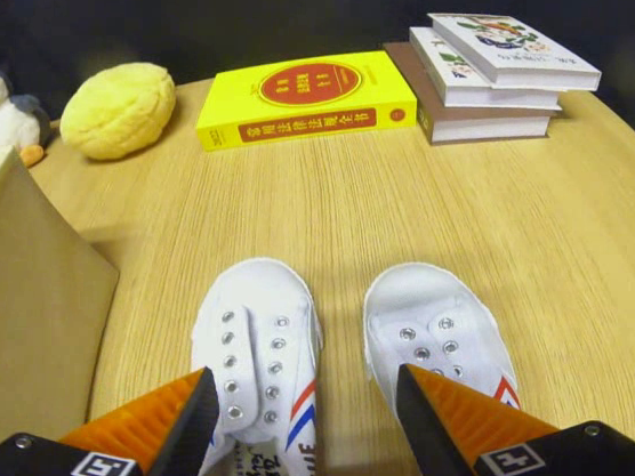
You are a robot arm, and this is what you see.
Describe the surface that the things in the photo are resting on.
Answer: A light wood-grain tabletop.
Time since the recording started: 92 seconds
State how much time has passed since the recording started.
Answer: 92 seconds have passed since the recording started.
Check whether the distance from the camera to the spot at pixel (498,443) exceeds 5 cm. Write 1 for yes and 0 for no.
Answer: 1
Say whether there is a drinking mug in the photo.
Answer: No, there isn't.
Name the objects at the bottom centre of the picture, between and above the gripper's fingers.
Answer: A pair of white shoes.
